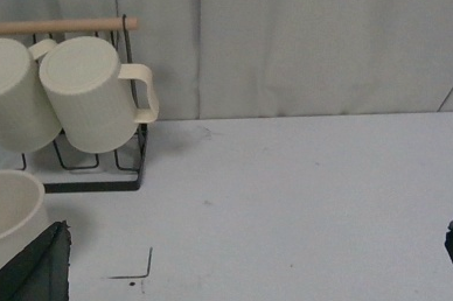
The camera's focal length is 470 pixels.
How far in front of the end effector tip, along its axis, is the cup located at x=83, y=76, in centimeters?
32.0 cm from the fingertips.
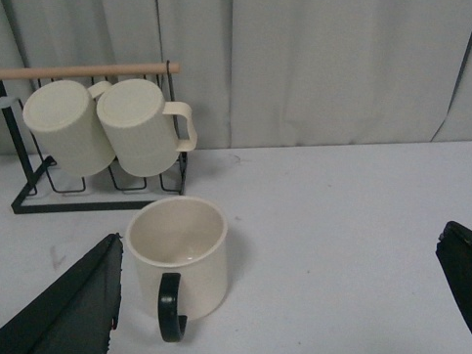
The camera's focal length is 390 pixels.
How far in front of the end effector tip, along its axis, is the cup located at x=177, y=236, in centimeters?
24.4 cm from the fingertips.
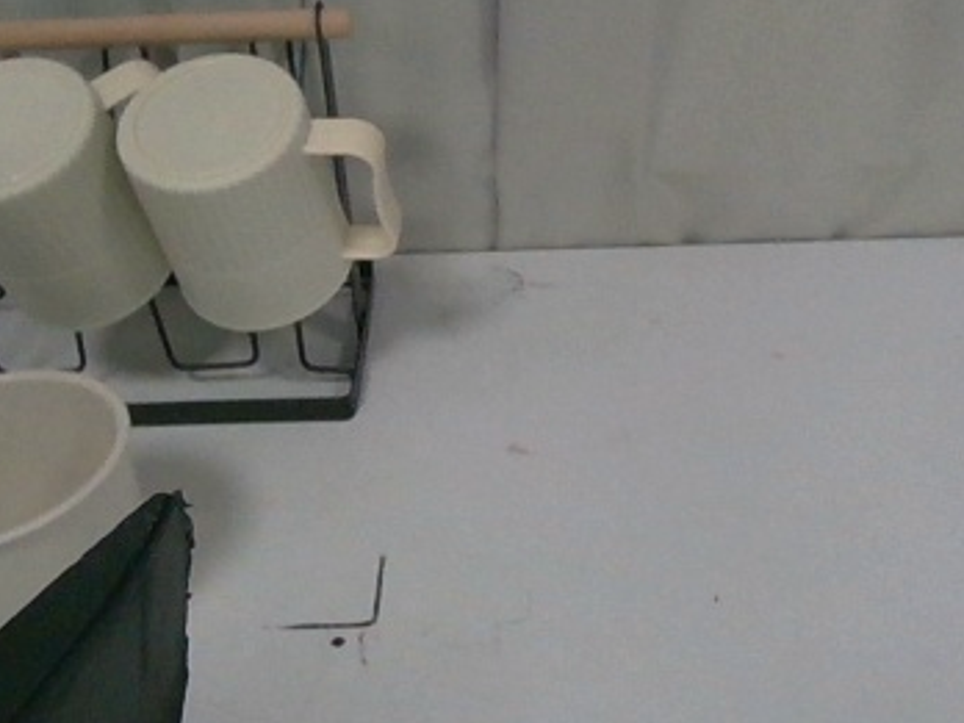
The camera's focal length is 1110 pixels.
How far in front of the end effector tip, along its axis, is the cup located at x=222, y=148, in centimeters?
32.0 cm from the fingertips.
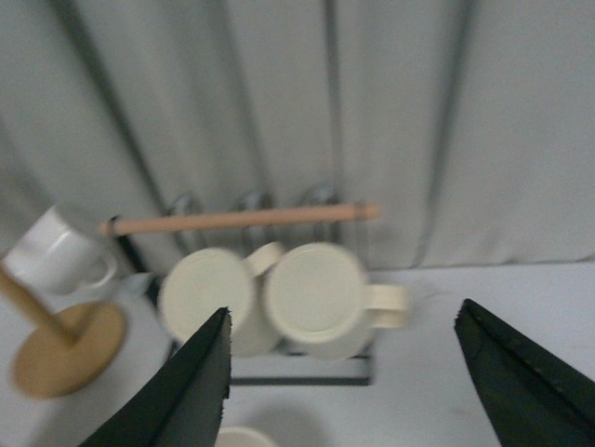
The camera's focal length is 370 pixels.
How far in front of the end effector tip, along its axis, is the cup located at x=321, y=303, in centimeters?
11.8 cm from the fingertips.
